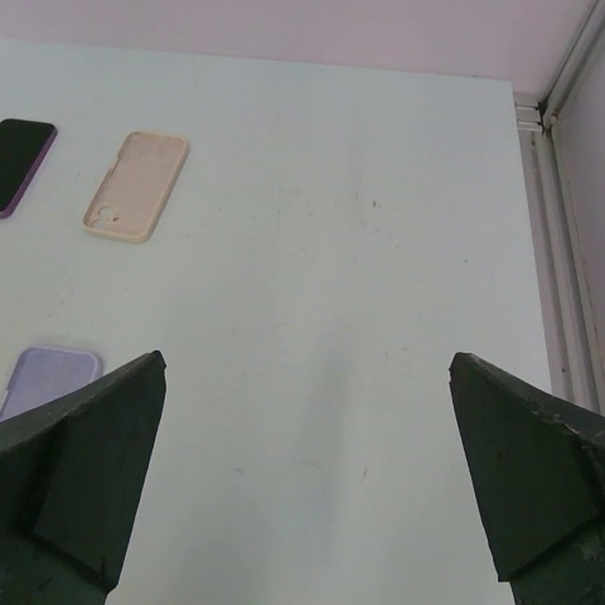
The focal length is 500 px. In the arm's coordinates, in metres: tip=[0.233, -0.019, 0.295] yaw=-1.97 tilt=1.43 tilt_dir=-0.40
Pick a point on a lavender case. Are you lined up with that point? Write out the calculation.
Lavender case: pixel (49, 372)
Going straight down, the gripper lands at: (307, 508)
Offset right in the image ≈ -0.234 m
Offset up in the image ≈ 0.115 m
Image right, in the arm's axes = (cos(yaw), sin(yaw)) = (cos(-1.97), sin(-1.97)) = (-0.389, -0.921)
Image up, in the arm's axes = (-sin(yaw), cos(yaw)) = (0.921, -0.389)
Move = offset right * image right + offset up * image up = -0.234 * (-0.389, -0.921) + 0.115 * (0.921, -0.389) = (0.197, 0.171) m
New position = tip + move = (0.233, -0.019) + (0.197, 0.171) = (0.430, 0.152) m
Length of the move = sqrt(0.197^2 + 0.171^2) = 0.261 m
Lined up (within 0.02 m)? 0.261 >= 0.02, so no
